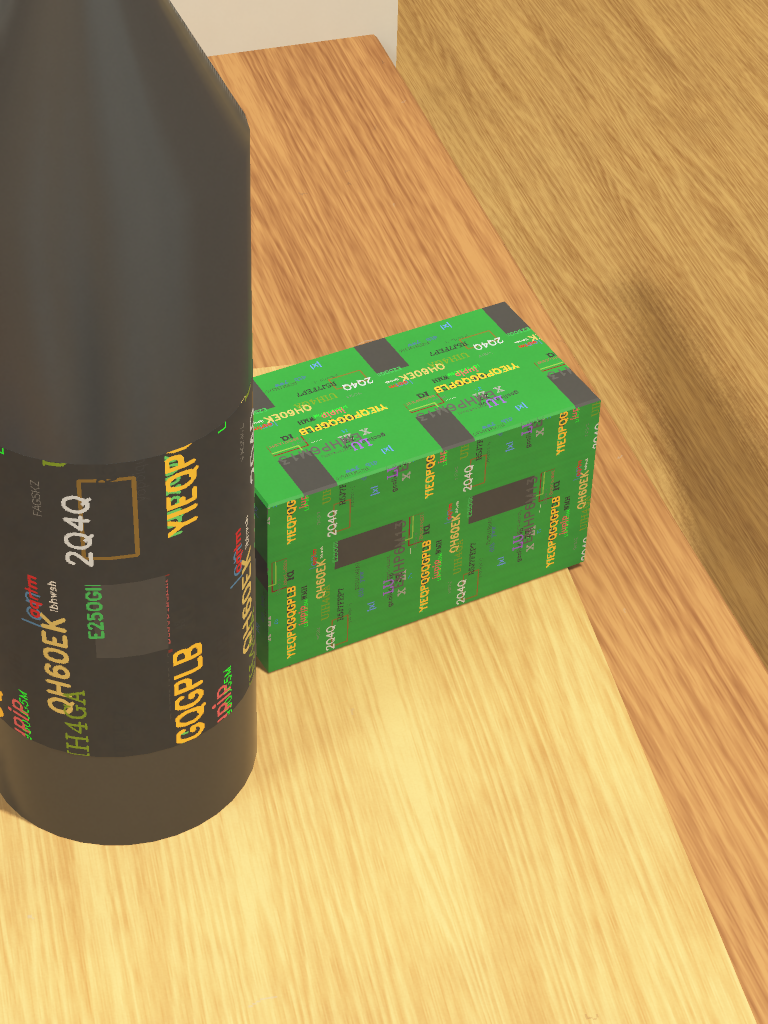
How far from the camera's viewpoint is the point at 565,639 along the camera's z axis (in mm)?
847

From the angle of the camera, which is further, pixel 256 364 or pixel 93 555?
pixel 256 364

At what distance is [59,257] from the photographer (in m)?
0.625

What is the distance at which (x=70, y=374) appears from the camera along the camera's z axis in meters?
0.650

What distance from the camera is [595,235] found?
7.649 ft

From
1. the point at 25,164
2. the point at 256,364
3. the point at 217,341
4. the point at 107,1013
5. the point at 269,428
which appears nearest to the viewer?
the point at 25,164

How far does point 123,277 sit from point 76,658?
137mm

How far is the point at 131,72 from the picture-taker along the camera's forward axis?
2.019 ft

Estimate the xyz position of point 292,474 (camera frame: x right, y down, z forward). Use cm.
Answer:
(-3.0, -1.2, 79.5)

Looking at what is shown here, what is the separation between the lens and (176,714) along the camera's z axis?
0.740 metres

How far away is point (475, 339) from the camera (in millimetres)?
854

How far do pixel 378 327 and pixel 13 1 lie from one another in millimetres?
389

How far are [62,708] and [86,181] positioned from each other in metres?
0.185

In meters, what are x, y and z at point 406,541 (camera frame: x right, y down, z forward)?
(0.008, 0.010, 0.825)

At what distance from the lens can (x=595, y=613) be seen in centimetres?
86.1

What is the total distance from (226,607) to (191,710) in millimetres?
36
